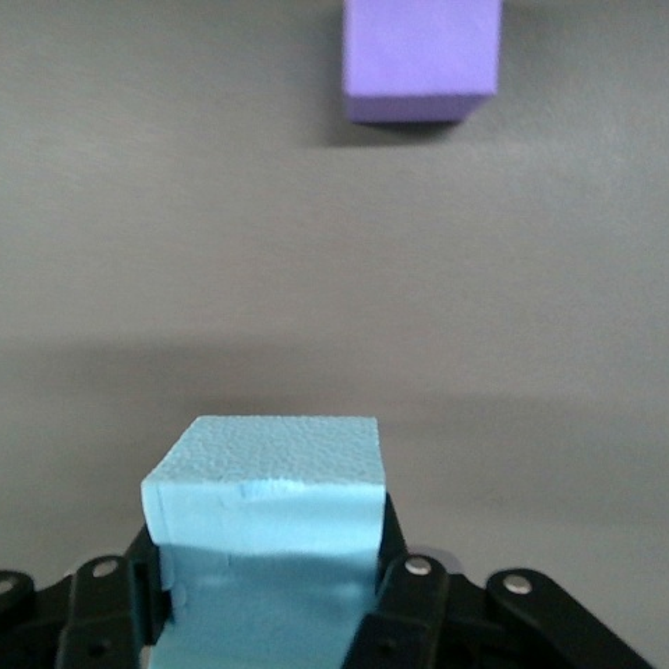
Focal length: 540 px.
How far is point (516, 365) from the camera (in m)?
0.302
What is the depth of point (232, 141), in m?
0.292
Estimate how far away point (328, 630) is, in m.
0.132
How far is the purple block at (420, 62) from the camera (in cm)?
22.6
